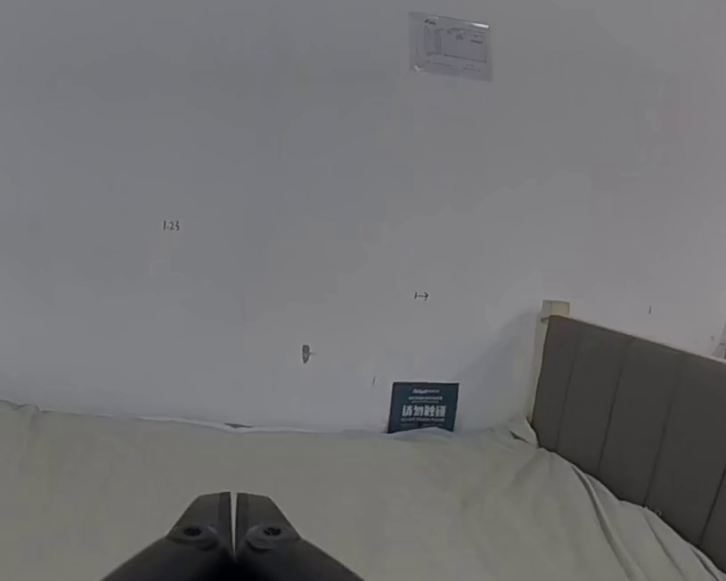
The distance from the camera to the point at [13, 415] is 35.4 inches.
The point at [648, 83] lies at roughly 53.2 inches from the camera.
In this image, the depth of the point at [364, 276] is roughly 47.8 inches.
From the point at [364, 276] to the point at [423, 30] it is 25.4 inches.
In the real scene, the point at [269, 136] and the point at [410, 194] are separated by 14.3 inches, point to point.
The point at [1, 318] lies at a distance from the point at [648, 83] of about 77.0 inches.
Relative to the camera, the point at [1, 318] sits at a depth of 40.8 inches.
